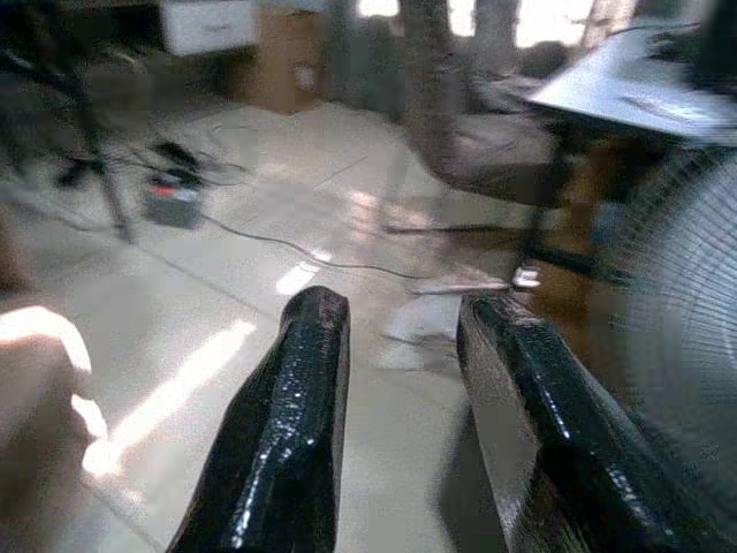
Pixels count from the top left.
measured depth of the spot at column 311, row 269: 1.40 metres
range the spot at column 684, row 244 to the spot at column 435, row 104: 0.71 metres
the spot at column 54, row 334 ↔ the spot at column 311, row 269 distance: 0.75 metres
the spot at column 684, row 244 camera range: 0.43 metres
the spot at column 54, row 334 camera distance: 0.74 metres
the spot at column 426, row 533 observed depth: 0.83 metres
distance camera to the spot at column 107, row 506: 0.83 metres
